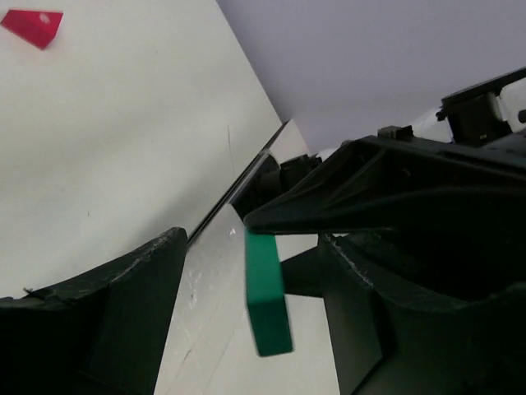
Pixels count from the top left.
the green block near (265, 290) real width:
1.4 centimetres
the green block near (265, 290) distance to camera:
12.2 centimetres
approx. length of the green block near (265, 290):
5.2 centimetres
